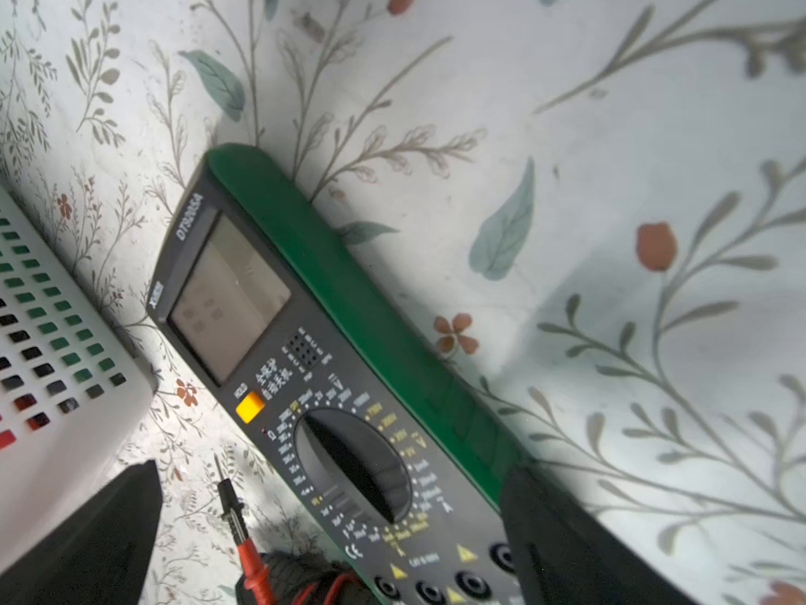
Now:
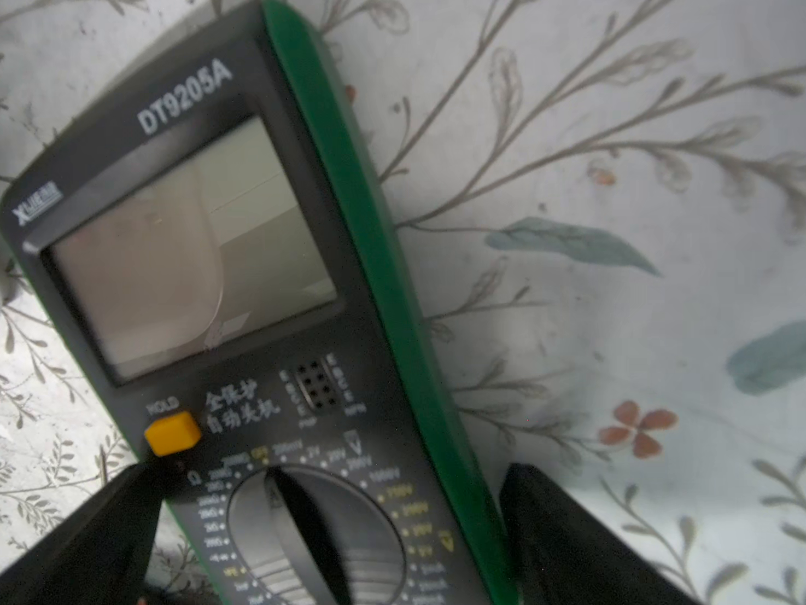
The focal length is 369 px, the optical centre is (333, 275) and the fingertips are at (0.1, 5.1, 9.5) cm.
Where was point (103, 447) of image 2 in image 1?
[223, 461]
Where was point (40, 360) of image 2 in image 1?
[180, 417]
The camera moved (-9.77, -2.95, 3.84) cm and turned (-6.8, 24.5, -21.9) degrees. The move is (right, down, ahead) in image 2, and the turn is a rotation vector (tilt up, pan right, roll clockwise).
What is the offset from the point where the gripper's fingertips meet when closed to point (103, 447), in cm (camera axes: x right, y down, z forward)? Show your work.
Same point in image 1: (223, 461)
Lens distortion: small
Without the rotation = (223, 461) rotated by (6.8, -24.5, 21.9) degrees = (-51, 356)
Parallax in x = -51 - 103 = -154 px
Pixels from centre = -51 - 333 = -384 px
Depth = (focal length × move right - pixels from centre × move ahead) / parallax = (369 × (-9.77) - (-384) × 3.84) / (-154) = (-3605.13 - (-1474.56)) / (-154) = -2130.57 / (-154) = 13.8 cm
Right of the camera ≈ -8.6 cm
Down from the camera ≈ 6.1 cm
Offset = (right, down, depth) - fingertips = (-8.6, 6.1, 13.8) - (0.1, 5.1, 9.5) = (-8.7, 1.0, 4.3) cm
Between the fingers? no
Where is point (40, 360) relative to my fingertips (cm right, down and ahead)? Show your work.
Same point in image 1: (180, 417)
Lens distortion: small
Without the rotation = (180, 417) rotated by (6.8, -24.5, 21.9) degrees = (-105, 287)
Parallax in x = -105 - 40 = -145 px
Pixels from centre = -105 - 333 = -438 px
Depth = (focal length × move right - pixels from centre × move ahead) / parallax = (369 × (-9.77) - (-438) × 3.84) / (-145) = (-3605.13 - (-1681.92)) / (-145) = -1923.21 / (-145) = 13.3 cm
Right of the camera ≈ -10.6 cm
Down from the camera ≈ 2.9 cm
Offset = (right, down, depth) - fingertips = (-10.6, 2.9, 13.3) - (0.1, 5.1, 9.5) = (-10.7, -2.2, 3.8) cm
Between the fingers? no
